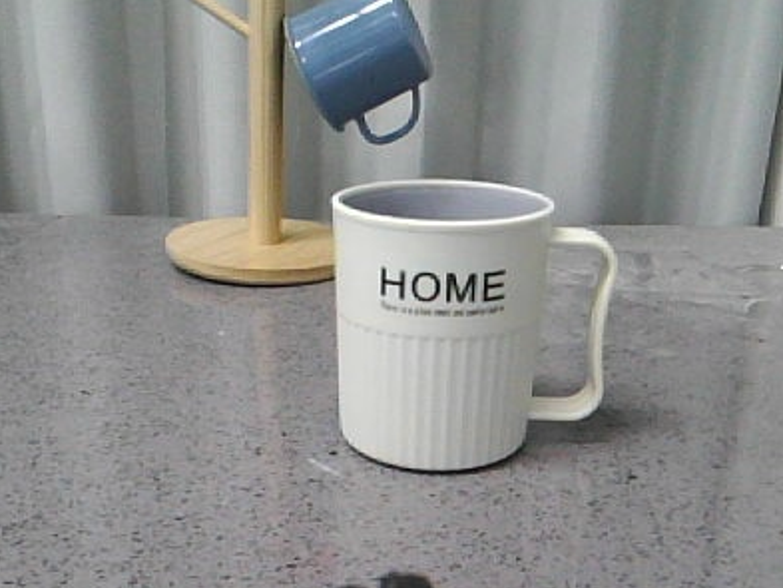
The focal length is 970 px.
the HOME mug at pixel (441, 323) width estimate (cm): 10.5
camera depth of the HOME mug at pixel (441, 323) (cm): 33.3
